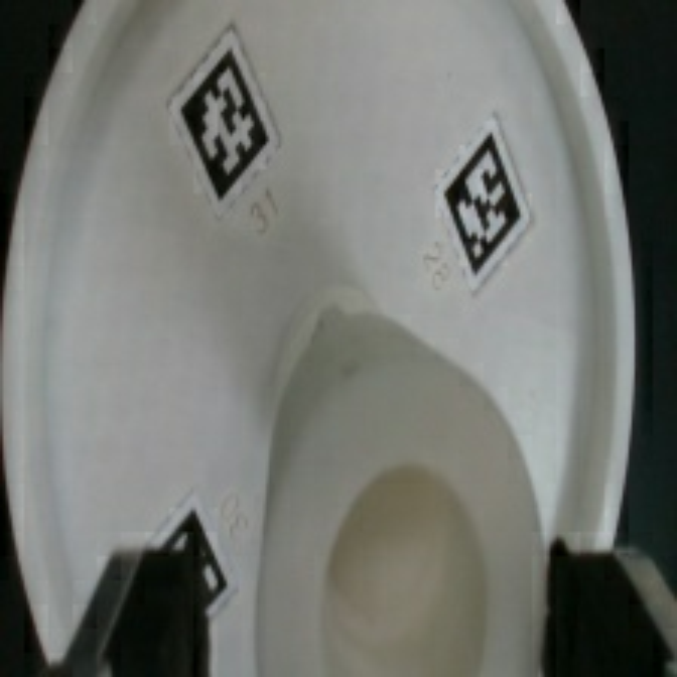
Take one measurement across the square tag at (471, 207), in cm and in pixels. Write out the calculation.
True size ≈ 2.6 cm
Endpoints: (446, 217), (517, 191)
Size in pixels = √((517 − 446)² + (217 − 191)²) = 76 px
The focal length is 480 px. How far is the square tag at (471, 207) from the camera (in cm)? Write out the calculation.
Depth = focal length × true size ÷ size in pixels = 480 × 2.6 ÷ 76 = 16.4 cm
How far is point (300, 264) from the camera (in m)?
0.165
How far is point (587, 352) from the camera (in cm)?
17.8
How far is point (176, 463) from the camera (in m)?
0.165
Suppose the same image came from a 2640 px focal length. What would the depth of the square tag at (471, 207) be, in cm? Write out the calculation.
Depth = focal length × true size ÷ size in pixels = 2640 × 2.6 ÷ 76 = 90.3 cm
